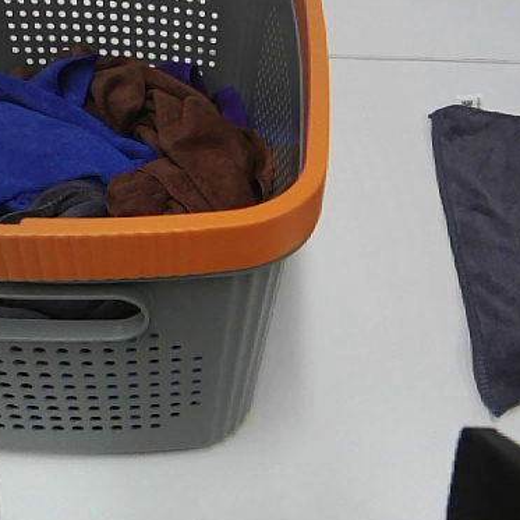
- the blue cloth at 11,137 or the brown cloth at 216,165 closer to end-of-arm tool: brown cloth
